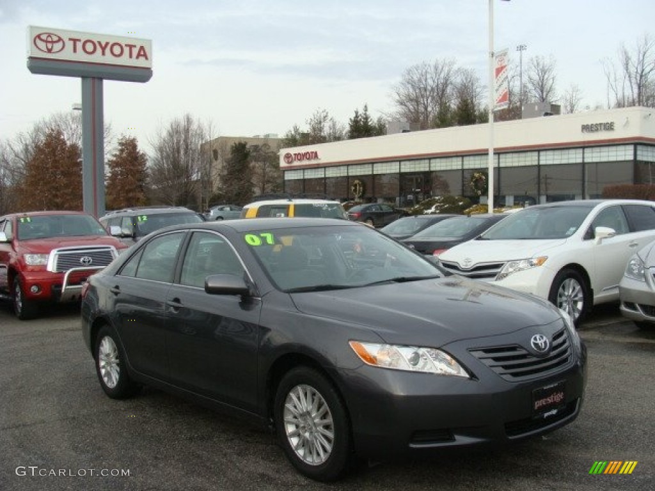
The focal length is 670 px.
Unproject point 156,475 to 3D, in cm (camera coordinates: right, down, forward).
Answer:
(-106, 142, 418)

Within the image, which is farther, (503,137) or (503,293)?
(503,137)

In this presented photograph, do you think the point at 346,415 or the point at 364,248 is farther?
the point at 364,248

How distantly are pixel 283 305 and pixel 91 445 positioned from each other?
72.2 inches

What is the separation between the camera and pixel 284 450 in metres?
4.13

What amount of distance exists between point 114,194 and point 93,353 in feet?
191

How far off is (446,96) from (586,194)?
46.6m

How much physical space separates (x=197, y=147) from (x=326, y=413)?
54228mm

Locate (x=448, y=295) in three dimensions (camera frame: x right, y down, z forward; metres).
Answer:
(0.78, 0.32, 4.36)

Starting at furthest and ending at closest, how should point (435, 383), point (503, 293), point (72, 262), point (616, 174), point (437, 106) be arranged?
point (437, 106)
point (616, 174)
point (72, 262)
point (503, 293)
point (435, 383)

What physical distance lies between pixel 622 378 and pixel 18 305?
8.98 metres

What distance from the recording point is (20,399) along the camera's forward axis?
6008 millimetres

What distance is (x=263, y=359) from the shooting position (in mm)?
4164

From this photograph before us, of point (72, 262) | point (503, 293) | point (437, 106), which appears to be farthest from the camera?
point (437, 106)

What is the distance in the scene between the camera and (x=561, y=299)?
812 centimetres

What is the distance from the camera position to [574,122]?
32.4m

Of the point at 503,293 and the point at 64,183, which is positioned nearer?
the point at 503,293

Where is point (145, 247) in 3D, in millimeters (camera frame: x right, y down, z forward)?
(-1575, 14, 5836)

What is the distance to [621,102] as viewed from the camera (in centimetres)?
6016

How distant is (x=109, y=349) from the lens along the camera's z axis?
5980 mm

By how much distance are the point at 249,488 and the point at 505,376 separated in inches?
63.3

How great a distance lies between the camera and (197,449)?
4.62 metres

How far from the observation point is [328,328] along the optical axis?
3.86 meters
